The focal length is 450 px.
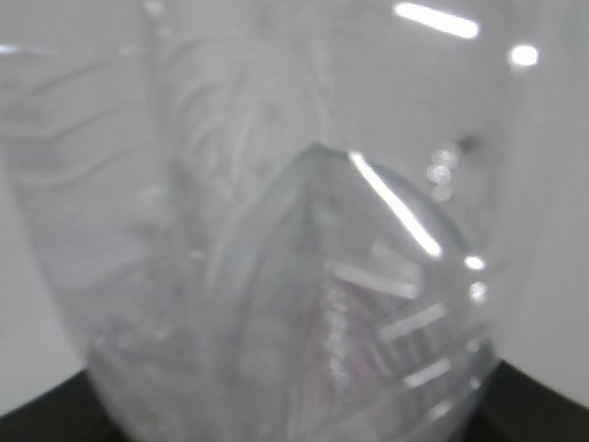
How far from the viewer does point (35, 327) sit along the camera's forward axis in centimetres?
17.8

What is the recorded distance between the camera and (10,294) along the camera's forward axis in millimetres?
180

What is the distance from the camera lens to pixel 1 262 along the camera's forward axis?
0.18m

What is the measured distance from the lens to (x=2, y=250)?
0.599 ft
